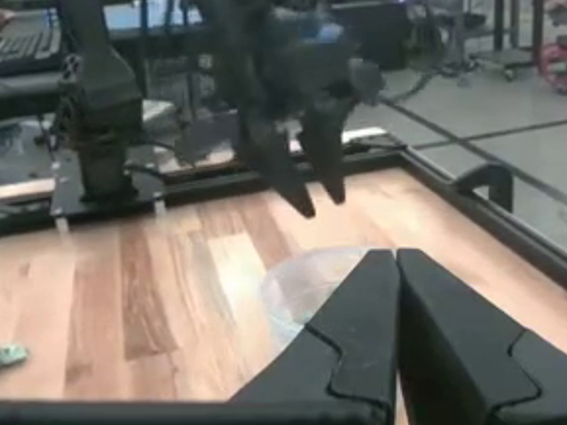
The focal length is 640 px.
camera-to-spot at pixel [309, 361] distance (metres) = 0.07
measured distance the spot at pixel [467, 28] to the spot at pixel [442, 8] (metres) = 0.25
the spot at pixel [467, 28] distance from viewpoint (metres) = 4.69
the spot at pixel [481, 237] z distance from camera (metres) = 0.63
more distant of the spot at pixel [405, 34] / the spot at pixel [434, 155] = spot at pixel [405, 34]
